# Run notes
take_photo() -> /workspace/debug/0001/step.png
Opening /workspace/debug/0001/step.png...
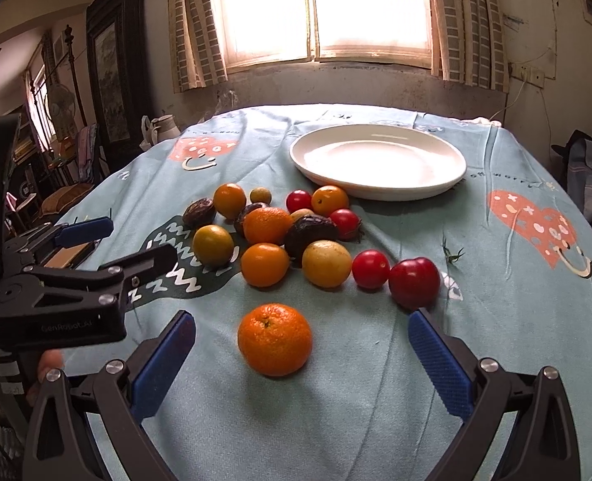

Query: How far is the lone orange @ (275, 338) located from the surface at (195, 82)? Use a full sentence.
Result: Measured point to point, the lone orange @ (275, 338) and the surface at (195, 82) are 130.8 centimetres apart.
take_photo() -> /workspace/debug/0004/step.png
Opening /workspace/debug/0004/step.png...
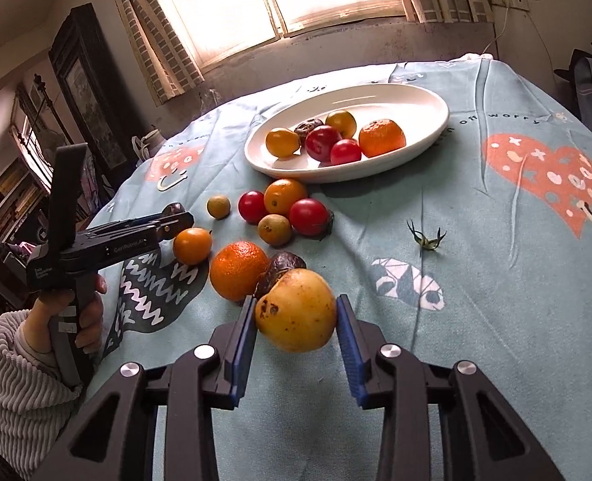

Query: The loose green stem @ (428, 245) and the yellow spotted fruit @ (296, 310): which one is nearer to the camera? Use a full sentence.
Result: In the comparison between the loose green stem @ (428, 245) and the yellow spotted fruit @ (296, 310), the closer to the camera is the yellow spotted fruit.
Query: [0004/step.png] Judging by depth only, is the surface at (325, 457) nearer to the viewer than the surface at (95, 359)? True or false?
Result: True.
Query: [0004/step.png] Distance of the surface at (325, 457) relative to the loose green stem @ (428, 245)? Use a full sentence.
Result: In the real scene, the loose green stem @ (428, 245) and the surface at (325, 457) are separated by 14.0 centimetres, point to point.
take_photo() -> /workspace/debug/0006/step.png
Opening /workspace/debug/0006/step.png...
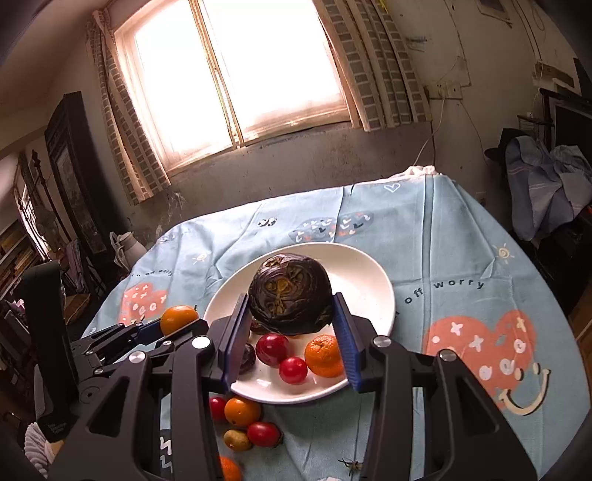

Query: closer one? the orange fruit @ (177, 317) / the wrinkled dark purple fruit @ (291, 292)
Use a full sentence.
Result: Of the orange fruit @ (177, 317) and the wrinkled dark purple fruit @ (291, 292), the one in front from the camera's view is the wrinkled dark purple fruit.
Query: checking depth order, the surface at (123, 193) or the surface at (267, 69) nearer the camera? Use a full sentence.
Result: In this photo, of the surface at (123, 193) and the surface at (267, 69), the one closer to the camera is the surface at (267, 69).
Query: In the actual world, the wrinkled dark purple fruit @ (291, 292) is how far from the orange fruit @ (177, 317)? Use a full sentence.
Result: The distance from the wrinkled dark purple fruit @ (291, 292) to the orange fruit @ (177, 317) is 13.2 centimetres.
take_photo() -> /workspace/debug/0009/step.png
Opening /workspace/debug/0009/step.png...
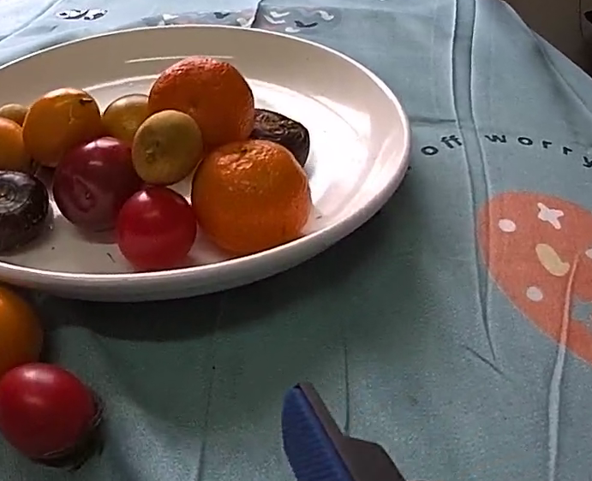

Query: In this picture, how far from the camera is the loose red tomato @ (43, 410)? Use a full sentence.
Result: From where the picture was taken, the loose red tomato @ (43, 410) is about 12.9 centimetres away.
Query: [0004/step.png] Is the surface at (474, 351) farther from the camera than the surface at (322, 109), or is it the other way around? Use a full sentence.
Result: Of the surface at (474, 351) and the surface at (322, 109), the one sitting further away is the surface at (322, 109).
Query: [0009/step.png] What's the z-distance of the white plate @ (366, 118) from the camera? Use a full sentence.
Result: The range from the camera to the white plate @ (366, 118) is 27.5 centimetres.
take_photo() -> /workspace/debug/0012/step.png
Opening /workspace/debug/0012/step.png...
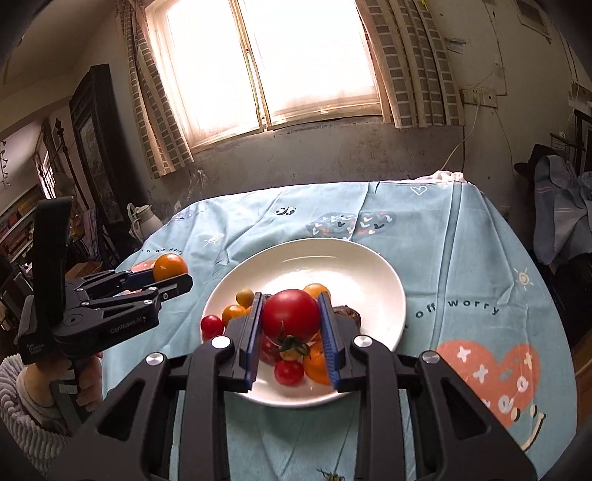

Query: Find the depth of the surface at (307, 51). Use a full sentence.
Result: In camera coordinates, the surface at (307, 51) has a depth of 74.8 centimetres.
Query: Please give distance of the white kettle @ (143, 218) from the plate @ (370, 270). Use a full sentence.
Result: The real-world distance between the white kettle @ (143, 218) and the plate @ (370, 270) is approximately 109.9 centimetres.
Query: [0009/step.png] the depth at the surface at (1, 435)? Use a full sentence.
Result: Relative to the camera, the surface at (1, 435) sits at a depth of 14.1 centimetres.
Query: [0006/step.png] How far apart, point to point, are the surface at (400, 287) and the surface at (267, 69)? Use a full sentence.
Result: As the crow flies, the surface at (400, 287) to the surface at (267, 69) is 104.8 centimetres.
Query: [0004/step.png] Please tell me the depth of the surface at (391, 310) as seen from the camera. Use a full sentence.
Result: Along the camera's viewing axis, the surface at (391, 310) is 13.6 centimetres out.
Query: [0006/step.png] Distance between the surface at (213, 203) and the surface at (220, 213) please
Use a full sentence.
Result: Measured point to point, the surface at (213, 203) and the surface at (220, 213) are 55.2 centimetres apart.
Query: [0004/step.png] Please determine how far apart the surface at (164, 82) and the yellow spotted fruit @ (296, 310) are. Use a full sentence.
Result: The direct distance between the surface at (164, 82) and the yellow spotted fruit @ (296, 310) works out to 131.5 centimetres.
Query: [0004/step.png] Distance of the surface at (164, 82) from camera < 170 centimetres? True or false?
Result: True.
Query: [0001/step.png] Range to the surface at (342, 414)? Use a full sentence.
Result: The z-distance from the camera to the surface at (342, 414) is 12.1 centimetres.
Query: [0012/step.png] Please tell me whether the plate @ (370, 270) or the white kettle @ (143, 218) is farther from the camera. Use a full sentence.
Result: Of the plate @ (370, 270) and the white kettle @ (143, 218), the more distant from the viewpoint is the white kettle.
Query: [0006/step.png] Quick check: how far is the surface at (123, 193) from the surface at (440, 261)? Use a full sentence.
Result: The surface at (123, 193) and the surface at (440, 261) are 177.4 centimetres apart.
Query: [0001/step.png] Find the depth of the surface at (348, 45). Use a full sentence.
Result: The picture puts the surface at (348, 45) at a depth of 90.8 centimetres.
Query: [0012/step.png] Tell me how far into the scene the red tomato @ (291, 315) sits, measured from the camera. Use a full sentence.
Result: The distance from the camera to the red tomato @ (291, 315) is 10.4 centimetres.
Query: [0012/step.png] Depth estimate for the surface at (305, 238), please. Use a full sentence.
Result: The surface at (305, 238) has a depth from the camera of 40.1 centimetres.
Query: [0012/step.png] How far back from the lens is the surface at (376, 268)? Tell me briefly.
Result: The surface at (376, 268) is at a depth of 28.9 centimetres.
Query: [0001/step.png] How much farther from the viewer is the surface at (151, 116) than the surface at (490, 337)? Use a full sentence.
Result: Seen from the camera, the surface at (151, 116) lies further off than the surface at (490, 337) by about 128.7 centimetres.
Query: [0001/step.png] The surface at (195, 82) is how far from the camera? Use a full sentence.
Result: The surface at (195, 82) has a depth from the camera of 102.3 centimetres.
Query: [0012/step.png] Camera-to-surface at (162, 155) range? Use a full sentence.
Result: The surface at (162, 155) lies at roughly 102.2 centimetres from the camera.
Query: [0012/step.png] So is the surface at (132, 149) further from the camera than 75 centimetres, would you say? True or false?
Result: True.
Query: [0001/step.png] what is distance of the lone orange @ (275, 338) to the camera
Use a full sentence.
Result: The estimated depth of the lone orange @ (275, 338) from the camera is 13.5 centimetres.
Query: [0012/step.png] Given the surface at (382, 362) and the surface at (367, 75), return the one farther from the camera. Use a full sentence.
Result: Of the two, the surface at (382, 362) and the surface at (367, 75), the farther is the surface at (367, 75).
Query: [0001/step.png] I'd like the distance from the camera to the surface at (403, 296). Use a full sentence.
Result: The camera is separated from the surface at (403, 296) by 16.5 centimetres.
